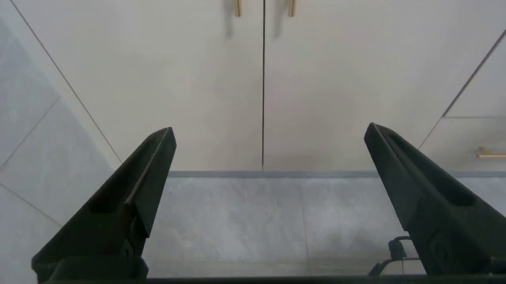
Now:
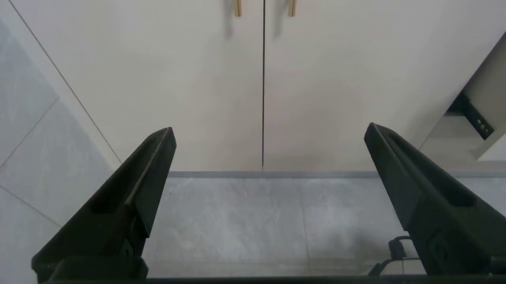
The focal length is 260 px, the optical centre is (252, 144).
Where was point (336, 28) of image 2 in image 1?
[336, 28]
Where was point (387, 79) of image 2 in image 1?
[387, 79]
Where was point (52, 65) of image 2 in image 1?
[53, 65]
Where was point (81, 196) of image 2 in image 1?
[81, 195]
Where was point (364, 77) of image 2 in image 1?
[363, 77]
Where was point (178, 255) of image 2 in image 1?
[178, 254]
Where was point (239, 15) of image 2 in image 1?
[239, 15]
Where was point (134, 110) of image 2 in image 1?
[135, 109]
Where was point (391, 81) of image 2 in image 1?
[391, 81]
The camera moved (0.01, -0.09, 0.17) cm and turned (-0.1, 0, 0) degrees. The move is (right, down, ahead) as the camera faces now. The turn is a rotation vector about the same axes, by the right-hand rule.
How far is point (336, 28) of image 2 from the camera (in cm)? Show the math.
Same point in image 1: (336, 28)
Lens distortion: small
Without the rotation = (336, 28) rotated by (0.1, 0, 0) degrees = (336, 27)
Disparity in y = 27 − 28 = -1 px, too small to triangulate
Depth by eye ≈ 41.6 cm
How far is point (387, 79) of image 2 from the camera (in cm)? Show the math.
Same point in image 1: (387, 79)
Lens distortion: small
Without the rotation = (387, 79) rotated by (0.1, 0, 0) degrees = (387, 79)
Disparity in x = 387 − 387 = 0 px, too small to triangulate
Depth by eye ≈ 49.4 cm
